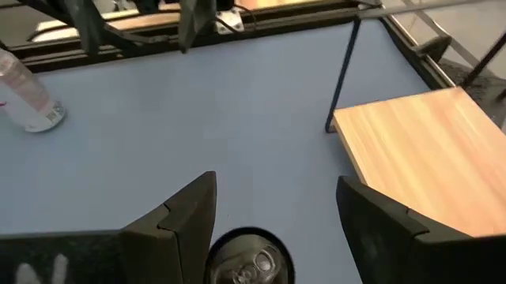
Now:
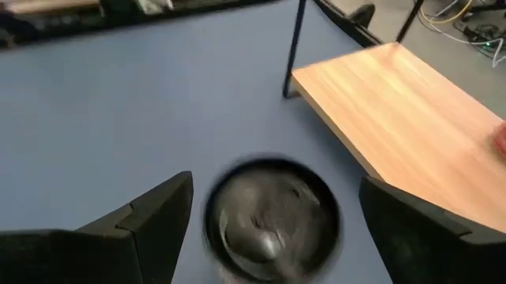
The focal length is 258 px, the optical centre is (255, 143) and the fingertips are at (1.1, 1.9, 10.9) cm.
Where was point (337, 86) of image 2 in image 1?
[376, 132]
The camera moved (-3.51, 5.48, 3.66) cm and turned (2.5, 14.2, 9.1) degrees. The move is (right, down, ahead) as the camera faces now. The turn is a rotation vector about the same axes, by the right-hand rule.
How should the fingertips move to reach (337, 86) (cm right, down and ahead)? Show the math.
In image 1: (376, 132)
Lens distortion: small
With the camera's turn undone = (376, 132) rotated by (-2.5, -14.2, -9.1) degrees = (303, 131)
Disparity in y = 131 - 86 = 45 px
Pixels from centre = 131 - 143 = -12 px
Depth = (focal length · move down - pixels from centre · move ahead) / disparity = (258 · 5.48 - (-12) · 3.66) / 45 = (1413.84 - (-43.92)) / 45 = 1457.76 / 45 = 32.4 cm
Right of the camera = (x - centre x) · depth / focal length = (337 - 255) · 32.4 / 258 = 10.3 cm
Down from the camera = (y - centre y) · depth / focal length = (86 - 143) · 32.4 / 258 = -7.2 cm
Offset = (right, down, depth) - fingertips = (10.3, -7.2, 32.4) - (1.1, 1.9, 10.9) = (9.2, -9.1, 21.5) cm
Between the fingers? no
